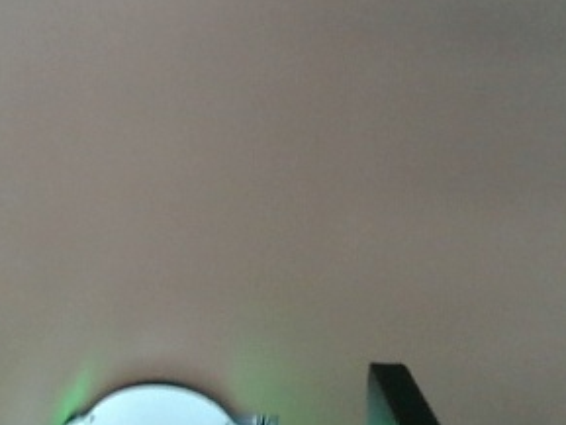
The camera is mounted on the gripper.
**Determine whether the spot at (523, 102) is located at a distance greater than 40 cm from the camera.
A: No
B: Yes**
B

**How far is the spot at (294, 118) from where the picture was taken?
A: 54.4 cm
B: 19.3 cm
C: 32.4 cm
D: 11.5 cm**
A

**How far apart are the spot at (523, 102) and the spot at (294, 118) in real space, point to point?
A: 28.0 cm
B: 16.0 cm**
B

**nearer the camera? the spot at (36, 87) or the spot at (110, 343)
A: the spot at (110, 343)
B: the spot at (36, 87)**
B

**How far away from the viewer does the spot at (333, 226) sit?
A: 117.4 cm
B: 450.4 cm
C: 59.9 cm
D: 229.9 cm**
C

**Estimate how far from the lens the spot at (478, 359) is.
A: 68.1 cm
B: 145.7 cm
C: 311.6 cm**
A

